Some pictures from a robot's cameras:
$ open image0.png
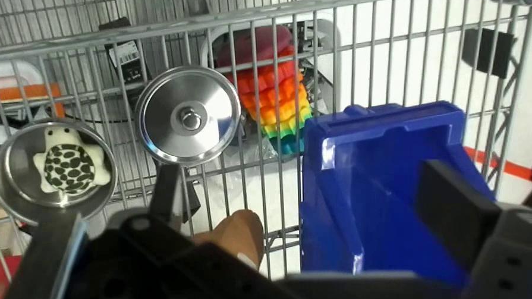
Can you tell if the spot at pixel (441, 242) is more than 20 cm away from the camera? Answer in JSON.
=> {"answer": false}
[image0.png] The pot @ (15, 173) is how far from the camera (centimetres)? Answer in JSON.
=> {"answer_cm": 35.4}
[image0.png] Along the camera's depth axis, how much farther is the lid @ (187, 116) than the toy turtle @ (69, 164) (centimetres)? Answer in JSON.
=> {"answer_cm": 5.3}
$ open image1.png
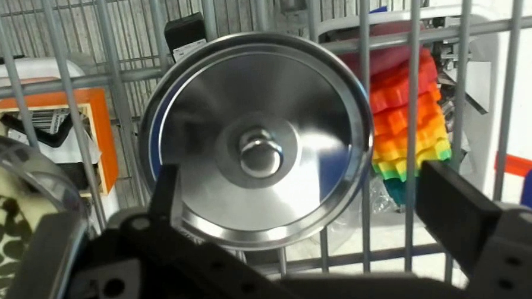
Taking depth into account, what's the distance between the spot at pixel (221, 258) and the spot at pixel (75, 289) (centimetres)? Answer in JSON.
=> {"answer_cm": 3.3}
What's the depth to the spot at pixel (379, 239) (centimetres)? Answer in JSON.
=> {"answer_cm": 74.0}
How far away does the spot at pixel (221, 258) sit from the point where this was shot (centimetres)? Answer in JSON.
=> {"answer_cm": 9.6}
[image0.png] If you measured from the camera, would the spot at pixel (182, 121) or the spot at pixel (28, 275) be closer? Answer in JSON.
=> {"answer": "spot at pixel (28, 275)"}
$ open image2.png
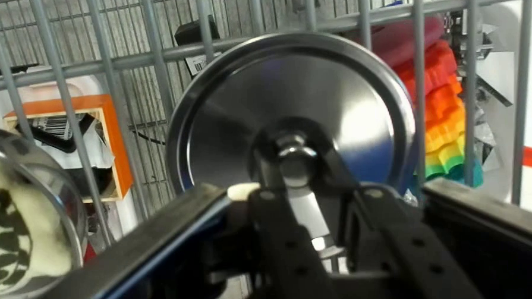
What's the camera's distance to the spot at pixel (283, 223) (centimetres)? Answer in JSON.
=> {"answer_cm": 11.1}
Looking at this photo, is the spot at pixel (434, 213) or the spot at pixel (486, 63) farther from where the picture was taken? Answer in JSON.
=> {"answer": "spot at pixel (486, 63)"}
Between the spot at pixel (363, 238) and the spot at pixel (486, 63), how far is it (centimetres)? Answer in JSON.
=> {"answer_cm": 62.5}
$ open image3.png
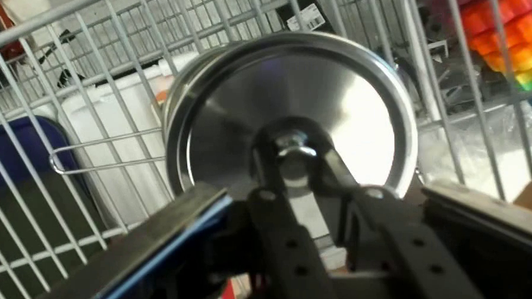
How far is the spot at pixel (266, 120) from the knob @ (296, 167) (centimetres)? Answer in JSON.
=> {"answer_cm": 3.4}
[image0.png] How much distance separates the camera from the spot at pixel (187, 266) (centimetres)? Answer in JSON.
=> {"answer_cm": 9.3}
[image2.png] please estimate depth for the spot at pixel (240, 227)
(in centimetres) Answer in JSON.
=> {"answer_cm": 11.6}
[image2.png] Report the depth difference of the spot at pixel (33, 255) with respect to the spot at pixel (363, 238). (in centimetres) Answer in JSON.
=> {"answer_cm": 5.7}
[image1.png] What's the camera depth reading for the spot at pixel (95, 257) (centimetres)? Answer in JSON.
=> {"answer_cm": 10.7}
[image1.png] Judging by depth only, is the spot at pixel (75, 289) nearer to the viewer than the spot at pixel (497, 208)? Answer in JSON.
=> {"answer": true}
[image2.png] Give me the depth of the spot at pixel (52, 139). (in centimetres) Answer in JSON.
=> {"answer_cm": 54.5}
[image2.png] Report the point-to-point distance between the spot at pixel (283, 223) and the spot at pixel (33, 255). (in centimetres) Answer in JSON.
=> {"answer_cm": 11.2}
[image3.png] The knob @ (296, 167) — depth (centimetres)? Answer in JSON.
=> {"answer_cm": 17.1}
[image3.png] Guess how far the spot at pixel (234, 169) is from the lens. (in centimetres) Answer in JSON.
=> {"answer_cm": 20.3}
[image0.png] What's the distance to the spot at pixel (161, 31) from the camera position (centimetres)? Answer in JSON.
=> {"answer_cm": 36.2}
